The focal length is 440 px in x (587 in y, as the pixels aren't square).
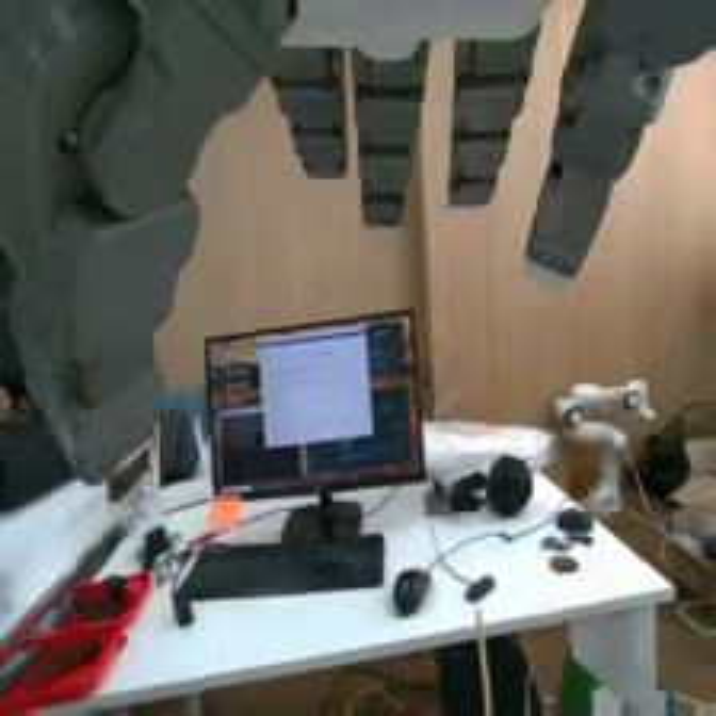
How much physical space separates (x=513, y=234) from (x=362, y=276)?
895 mm

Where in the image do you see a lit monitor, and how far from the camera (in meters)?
(318,407), 1.090 meters

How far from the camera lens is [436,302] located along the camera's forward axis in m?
2.509

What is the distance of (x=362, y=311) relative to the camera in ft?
8.791

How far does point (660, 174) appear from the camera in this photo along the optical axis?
2.665 meters

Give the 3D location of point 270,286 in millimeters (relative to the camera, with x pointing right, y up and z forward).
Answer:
(-556, 319, 2636)

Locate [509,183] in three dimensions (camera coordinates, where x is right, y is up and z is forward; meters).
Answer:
(0.847, 0.750, 2.512)

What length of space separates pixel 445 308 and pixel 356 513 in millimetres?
1560

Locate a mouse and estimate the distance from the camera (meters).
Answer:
[410, 592], 0.796 meters

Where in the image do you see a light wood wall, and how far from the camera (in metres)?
(279, 257), 2.626 metres

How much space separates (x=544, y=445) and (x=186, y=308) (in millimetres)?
2136

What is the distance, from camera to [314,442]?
1.088 meters

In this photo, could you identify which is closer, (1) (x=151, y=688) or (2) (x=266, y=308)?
(1) (x=151, y=688)

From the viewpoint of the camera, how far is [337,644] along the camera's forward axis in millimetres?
746

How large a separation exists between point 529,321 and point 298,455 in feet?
6.244

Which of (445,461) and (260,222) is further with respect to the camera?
(260,222)

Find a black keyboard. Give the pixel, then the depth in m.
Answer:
(289, 567), 0.941 m

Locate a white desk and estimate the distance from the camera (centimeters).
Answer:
(305, 640), 76.2 centimeters

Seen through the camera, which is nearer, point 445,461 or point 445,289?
point 445,461

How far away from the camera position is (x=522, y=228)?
8.332ft

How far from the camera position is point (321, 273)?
8.684 ft

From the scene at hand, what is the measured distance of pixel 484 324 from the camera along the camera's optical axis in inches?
100.06
